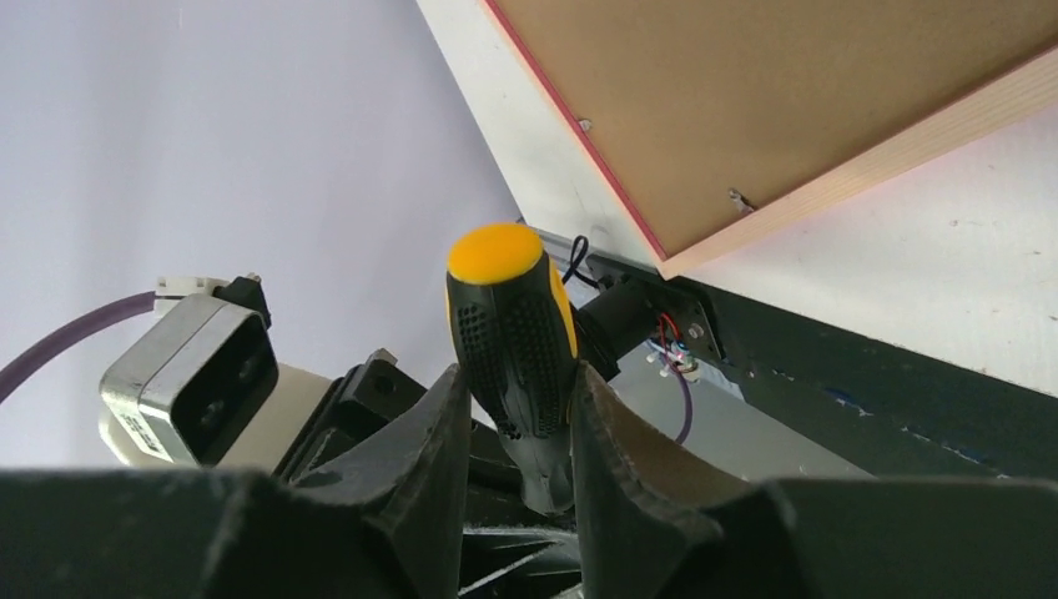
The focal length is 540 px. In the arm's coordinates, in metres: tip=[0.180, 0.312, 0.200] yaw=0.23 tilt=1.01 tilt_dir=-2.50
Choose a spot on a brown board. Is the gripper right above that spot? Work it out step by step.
Brown board: pixel (736, 94)
Where the gripper would land: (938, 77)
Error right in the image ≈ -0.063 m
Error up in the image ≈ -0.068 m
Image right, in the arm's axes = (cos(yaw), sin(yaw)) = (cos(0.23), sin(0.23)) = (0.974, 0.228)
Image up, in the arm's axes = (-sin(yaw), cos(yaw)) = (-0.228, 0.974)
Move = error right × image right + error up × image up = -0.063 × (0.974, 0.228) + (-0.068) × (-0.228, 0.974) = (-0.046, -0.081) m
Target = tip + move = (0.180, 0.312) + (-0.046, -0.081) = (0.134, 0.231) m
Length of the move = √((-0.046)² + (-0.081)²) = 0.093 m
Lined up (within 0.02 m)? 0.093 ≥ 0.02, so no
